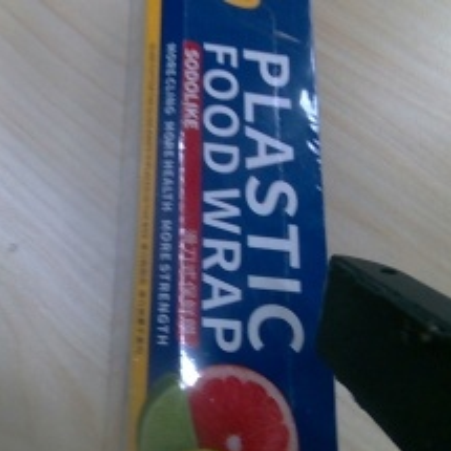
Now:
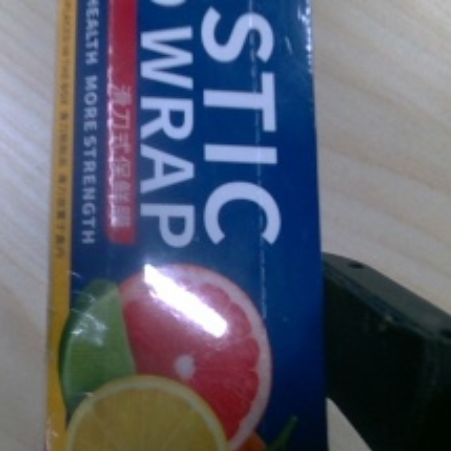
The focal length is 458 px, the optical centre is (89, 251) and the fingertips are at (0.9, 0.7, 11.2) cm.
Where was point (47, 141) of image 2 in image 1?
[103, 246]
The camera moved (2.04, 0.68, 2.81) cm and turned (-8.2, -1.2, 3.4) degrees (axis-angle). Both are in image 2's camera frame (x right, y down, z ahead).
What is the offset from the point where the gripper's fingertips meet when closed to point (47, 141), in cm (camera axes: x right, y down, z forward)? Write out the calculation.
Same point in image 1: (103, 246)
Lens distortion: small
Corrected for the turn = (103, 246) rotated by (8.2, 1.2, -3.4) degrees = (111, 179)
Shift in x = 111 − 47 = 64 px
Pixels from centre = 111 − 89 = 22 px
Depth = (focal length × move right − pixels from centre × move ahead) / shift = (458 × 2.04 − 22 × 2.81) / 64 = (934.32 − 61.82) / 64 = 872.5 / 64 = 13.6 cm
Right of the camera = (x − centre x) × depth / focal length = (47 − 89) × 13.6 / 458 = -1.2 cm
Down from the camera = (y − centre y) × depth / focal length = (141 − 251) × 13.6 / 458 = -3.3 cm
From the fingertips = (right, down, depth) − fingertips = (-1.2, -3.3, 13.6) − (0.9, 0.7, 11.2) = (-2.1, -4.0, 2.4) cm
Between the fingers? no
